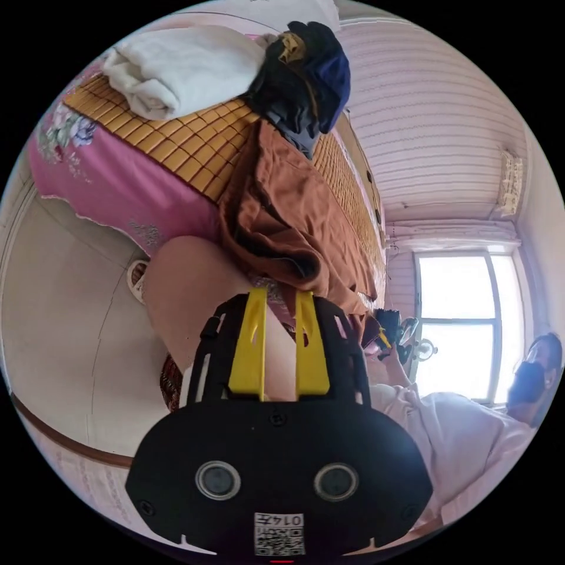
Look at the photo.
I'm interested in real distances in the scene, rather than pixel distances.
The straight-line distance between pixel column 233, row 232 and pixel column 410, row 172 is 3.2 meters.
The distance from the camera to pixel column 410, row 172 comes out to 1.8 meters.
Relative to the camera, pixel column 372, row 222 sits at a depth of 1.5 meters.
Compared with pixel column 196, row 159, pixel column 415, row 224 is farther from the lens by 2.3 meters.
